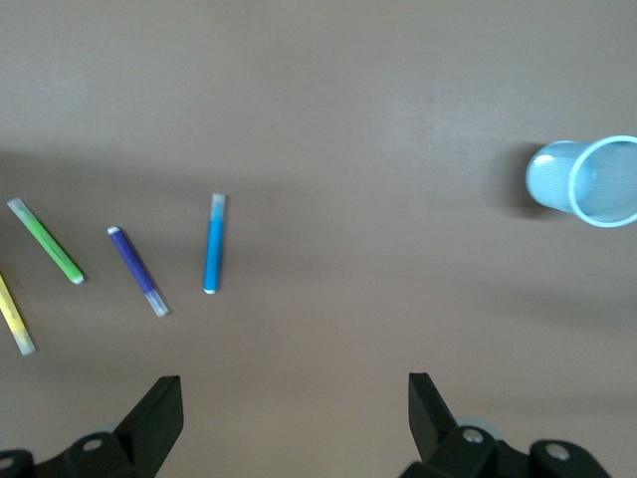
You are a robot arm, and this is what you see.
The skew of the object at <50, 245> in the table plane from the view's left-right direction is 53 deg.
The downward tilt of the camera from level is 77 deg.
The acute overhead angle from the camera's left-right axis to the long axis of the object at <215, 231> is 82 deg.
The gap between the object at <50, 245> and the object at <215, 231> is 16.7 centimetres.
